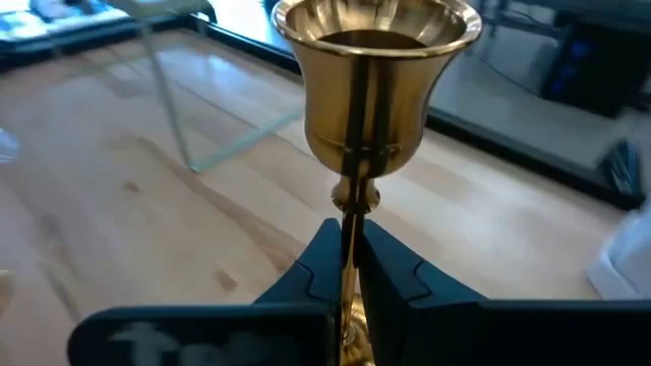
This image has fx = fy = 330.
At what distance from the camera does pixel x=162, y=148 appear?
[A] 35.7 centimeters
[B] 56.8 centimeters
[A] 35.7 centimeters
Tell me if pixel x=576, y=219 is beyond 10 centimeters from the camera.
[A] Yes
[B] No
[A] Yes
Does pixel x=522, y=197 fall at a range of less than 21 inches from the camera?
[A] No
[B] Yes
[B] Yes
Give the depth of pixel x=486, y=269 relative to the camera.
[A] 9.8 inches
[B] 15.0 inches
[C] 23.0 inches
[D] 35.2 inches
[A] 9.8 inches
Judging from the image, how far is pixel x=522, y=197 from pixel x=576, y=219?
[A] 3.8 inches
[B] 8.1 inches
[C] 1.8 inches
[C] 1.8 inches
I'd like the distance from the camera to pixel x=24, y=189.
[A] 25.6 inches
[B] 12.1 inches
[B] 12.1 inches
